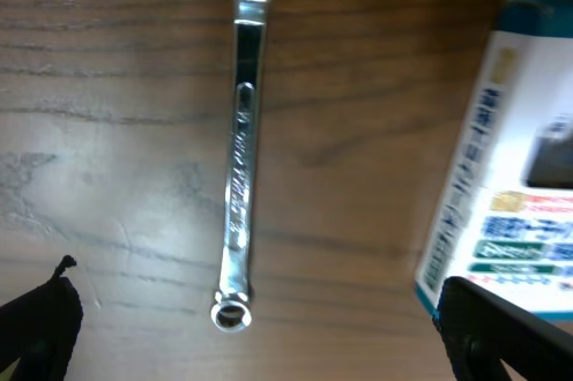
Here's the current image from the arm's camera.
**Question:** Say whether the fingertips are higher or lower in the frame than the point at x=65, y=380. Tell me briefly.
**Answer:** In the frame, the fingertips appear higher than the point at x=65, y=380.

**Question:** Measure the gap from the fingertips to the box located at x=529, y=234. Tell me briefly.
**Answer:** From the fingertips, the distance to the box located at x=529, y=234 comes to 12.2 cm.

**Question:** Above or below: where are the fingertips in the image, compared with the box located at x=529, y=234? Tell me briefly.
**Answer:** In the image, the fingertips are below the box located at x=529, y=234.

